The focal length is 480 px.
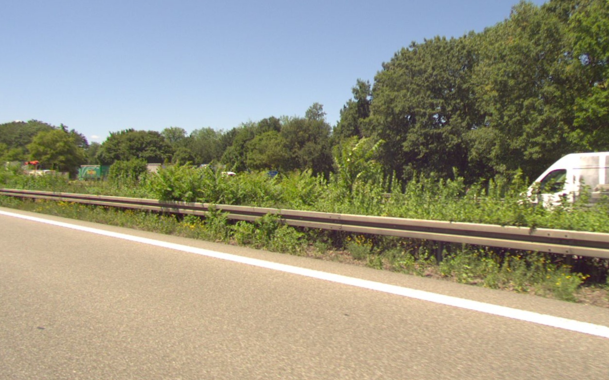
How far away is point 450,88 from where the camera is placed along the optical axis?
158 ft

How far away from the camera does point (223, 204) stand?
37.8ft

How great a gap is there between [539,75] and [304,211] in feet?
121

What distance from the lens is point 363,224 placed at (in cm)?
830

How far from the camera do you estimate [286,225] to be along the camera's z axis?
9763 mm

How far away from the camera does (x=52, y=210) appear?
19299 mm

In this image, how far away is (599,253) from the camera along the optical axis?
552cm

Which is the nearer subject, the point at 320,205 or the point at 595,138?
the point at 320,205

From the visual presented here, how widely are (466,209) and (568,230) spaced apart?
159cm

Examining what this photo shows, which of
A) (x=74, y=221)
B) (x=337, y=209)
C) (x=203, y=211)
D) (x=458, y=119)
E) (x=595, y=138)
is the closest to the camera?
(x=337, y=209)

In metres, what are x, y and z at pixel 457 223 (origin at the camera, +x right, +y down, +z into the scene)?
(2.24, 0.47, 6.86)

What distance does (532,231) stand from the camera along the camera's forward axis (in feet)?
20.0

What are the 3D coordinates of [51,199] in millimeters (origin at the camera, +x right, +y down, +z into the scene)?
(-9940, 337, 20641)

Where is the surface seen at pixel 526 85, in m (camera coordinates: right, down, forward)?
(17.51, -7.98, 36.09)

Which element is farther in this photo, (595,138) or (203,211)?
(595,138)

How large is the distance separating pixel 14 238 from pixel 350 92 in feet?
203

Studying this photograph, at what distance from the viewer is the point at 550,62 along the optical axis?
1515 inches

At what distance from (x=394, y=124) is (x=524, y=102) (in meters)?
21.6

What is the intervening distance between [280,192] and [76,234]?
497cm

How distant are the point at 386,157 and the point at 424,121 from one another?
8801 millimetres

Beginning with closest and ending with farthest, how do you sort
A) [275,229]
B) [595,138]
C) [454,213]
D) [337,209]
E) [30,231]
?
[454,213] → [337,209] → [275,229] → [30,231] → [595,138]

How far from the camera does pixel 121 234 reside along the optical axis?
39.9 ft

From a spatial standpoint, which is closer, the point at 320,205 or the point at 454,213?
the point at 454,213
